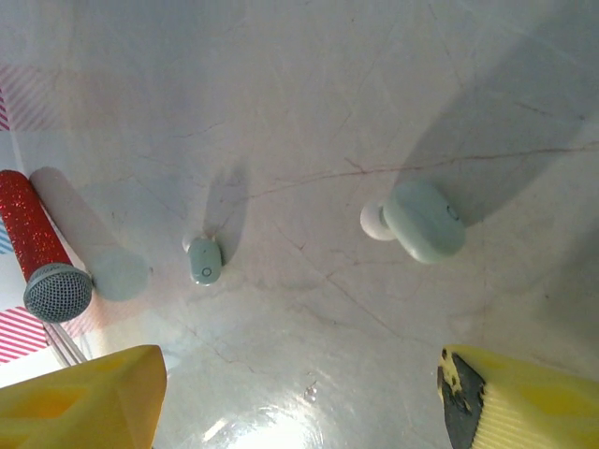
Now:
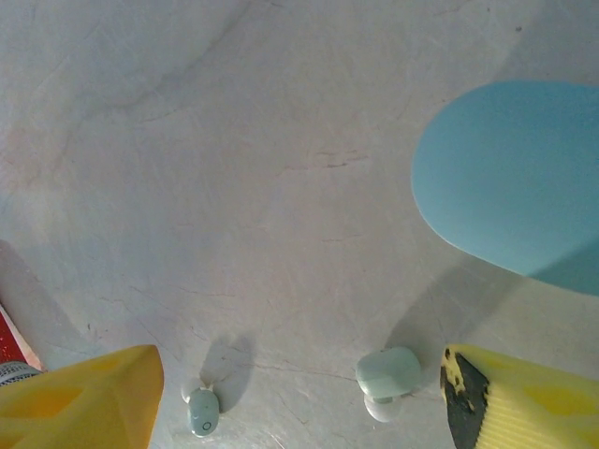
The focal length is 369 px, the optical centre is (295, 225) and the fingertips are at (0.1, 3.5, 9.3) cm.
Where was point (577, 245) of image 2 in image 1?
out of view
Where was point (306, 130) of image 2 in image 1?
out of view
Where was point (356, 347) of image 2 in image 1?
[348, 129]
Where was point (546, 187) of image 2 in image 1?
out of view
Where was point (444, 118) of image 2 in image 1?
out of view
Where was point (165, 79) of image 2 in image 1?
out of view
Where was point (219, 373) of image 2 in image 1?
[219, 220]
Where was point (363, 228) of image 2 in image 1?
out of view
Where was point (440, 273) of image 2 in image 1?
out of view
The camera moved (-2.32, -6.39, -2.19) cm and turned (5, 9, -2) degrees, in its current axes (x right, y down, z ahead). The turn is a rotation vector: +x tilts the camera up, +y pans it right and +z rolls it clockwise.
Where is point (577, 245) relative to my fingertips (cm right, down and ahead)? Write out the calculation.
Match in image 1: out of view, so can't triangulate
Depth by eye ≈ 7.4 cm
Right of the camera = (x − centre x) × depth / focal length = (577 − 295) × 7.4 / 369 = 5.7 cm
Down from the camera = (y − centre y) × depth / focal length = (245 − 225) × 7.4 / 369 = 0.4 cm
Offset = (right, down, depth) − fingertips = (5.7, 0.4, 7.4) − (0.1, 3.5, 9.3) = (5.6, -3.1, -1.9) cm
Between the fingers? no
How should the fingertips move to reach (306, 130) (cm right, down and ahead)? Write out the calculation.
Match in image 1: out of view, so can't triangulate
Depth by eye ≈ 13.8 cm
Right of the camera = (x − centre x) × depth / focal length = (306 − 295) × 13.8 / 369 = 0.4 cm
Down from the camera = (y − centre y) × depth / focal length = (130 − 225) × 13.8 / 369 = -3.6 cm
Offset = (right, down, depth) − fingertips = (0.4, -3.6, 13.8) − (0.1, 3.5, 9.3) = (0.3, -7.1, 4.5) cm
Between the fingers? no
